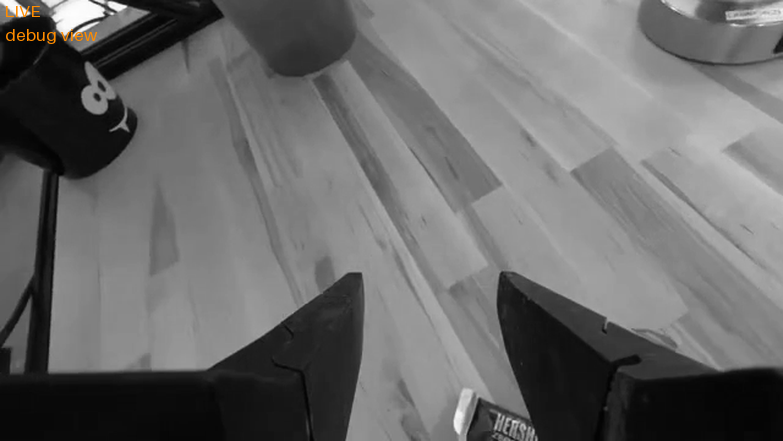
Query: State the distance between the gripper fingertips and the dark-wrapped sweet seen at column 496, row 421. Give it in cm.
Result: 15.3 centimetres
